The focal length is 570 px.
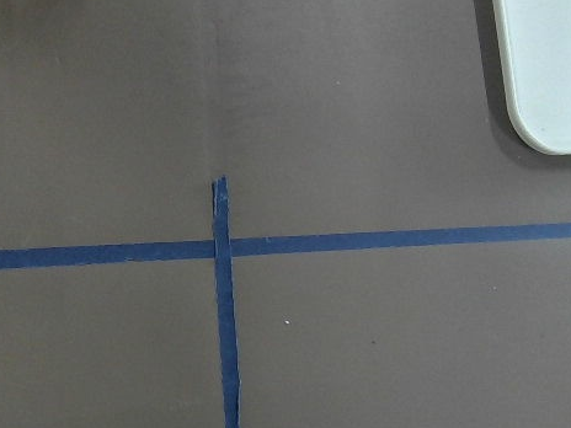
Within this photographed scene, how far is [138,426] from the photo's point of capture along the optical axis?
0.962ft

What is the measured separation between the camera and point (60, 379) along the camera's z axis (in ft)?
0.944

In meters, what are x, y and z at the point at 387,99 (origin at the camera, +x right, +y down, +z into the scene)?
(0.063, -0.071, 0.356)

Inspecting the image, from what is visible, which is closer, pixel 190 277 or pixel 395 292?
pixel 190 277

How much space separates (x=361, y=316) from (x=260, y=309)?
61 millimetres

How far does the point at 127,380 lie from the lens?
0.295 meters

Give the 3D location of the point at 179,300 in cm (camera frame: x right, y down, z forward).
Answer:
(-5.7, 4.7, 30.8)

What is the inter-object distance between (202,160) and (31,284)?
0.359ft

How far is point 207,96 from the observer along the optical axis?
1.076ft

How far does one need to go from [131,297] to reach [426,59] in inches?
9.10

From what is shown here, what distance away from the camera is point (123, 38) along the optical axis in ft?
1.054

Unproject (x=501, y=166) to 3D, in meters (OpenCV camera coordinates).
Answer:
(0.140, -0.031, 0.370)

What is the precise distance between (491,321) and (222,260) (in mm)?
173

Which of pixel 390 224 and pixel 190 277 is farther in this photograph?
pixel 390 224

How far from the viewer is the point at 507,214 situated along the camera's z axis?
366 mm

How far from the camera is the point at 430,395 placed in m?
0.335

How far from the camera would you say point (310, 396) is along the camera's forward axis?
318 mm

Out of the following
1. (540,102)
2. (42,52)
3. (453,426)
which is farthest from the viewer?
(540,102)

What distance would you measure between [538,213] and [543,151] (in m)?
0.040

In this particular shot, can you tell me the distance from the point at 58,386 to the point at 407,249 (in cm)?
20.8

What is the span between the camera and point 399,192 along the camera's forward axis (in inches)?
13.75

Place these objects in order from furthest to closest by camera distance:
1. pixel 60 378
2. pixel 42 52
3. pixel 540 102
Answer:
pixel 540 102 → pixel 42 52 → pixel 60 378

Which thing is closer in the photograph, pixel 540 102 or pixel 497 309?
pixel 497 309
